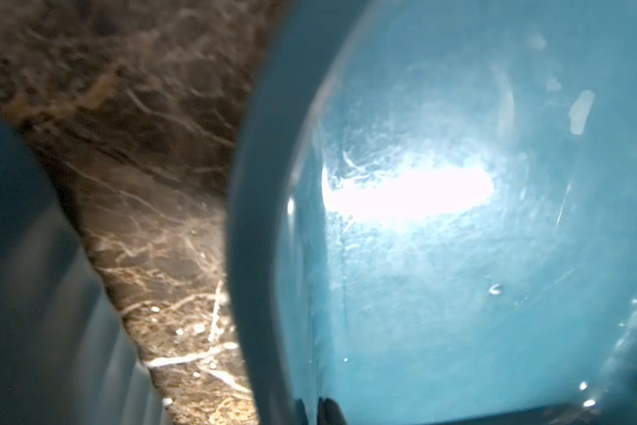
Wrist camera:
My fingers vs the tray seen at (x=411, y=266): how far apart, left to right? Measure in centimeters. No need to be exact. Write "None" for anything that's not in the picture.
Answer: 4 to the right
